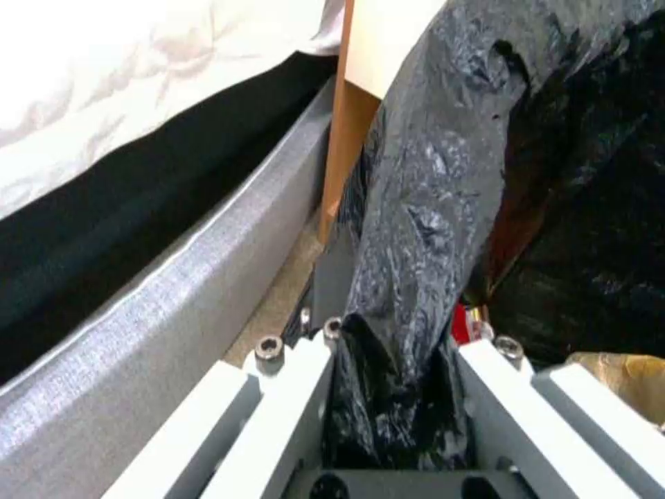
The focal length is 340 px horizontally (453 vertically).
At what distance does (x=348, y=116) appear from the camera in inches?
22.25

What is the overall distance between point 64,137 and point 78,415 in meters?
0.210

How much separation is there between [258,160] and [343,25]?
0.628 feet

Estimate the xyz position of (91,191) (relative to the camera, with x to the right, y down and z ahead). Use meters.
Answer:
(-0.219, -0.039, 0.302)

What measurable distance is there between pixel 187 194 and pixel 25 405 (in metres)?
0.214

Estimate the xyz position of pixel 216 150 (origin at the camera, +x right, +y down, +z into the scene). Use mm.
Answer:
(-146, -93, 423)

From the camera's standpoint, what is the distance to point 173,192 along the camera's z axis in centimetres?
38.6

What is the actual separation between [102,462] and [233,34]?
39.1 cm

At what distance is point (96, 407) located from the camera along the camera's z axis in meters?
0.342

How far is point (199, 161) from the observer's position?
1.326 feet

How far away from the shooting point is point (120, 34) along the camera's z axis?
9.13 inches

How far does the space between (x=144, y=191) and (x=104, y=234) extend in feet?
0.161

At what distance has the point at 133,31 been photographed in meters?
0.237

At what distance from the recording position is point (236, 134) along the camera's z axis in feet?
1.461

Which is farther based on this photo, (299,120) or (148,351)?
(299,120)

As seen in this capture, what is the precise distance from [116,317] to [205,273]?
9.9 centimetres

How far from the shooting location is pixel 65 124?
238 millimetres

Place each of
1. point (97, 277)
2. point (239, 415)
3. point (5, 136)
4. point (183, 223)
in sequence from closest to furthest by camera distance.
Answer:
point (239, 415), point (5, 136), point (97, 277), point (183, 223)

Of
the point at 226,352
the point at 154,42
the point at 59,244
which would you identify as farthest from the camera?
the point at 226,352

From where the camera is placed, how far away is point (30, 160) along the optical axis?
23.2 cm

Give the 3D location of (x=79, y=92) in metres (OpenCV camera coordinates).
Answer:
(-0.178, -0.082, 0.233)

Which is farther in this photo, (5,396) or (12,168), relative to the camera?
(5,396)

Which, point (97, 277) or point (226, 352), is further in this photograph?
point (226, 352)
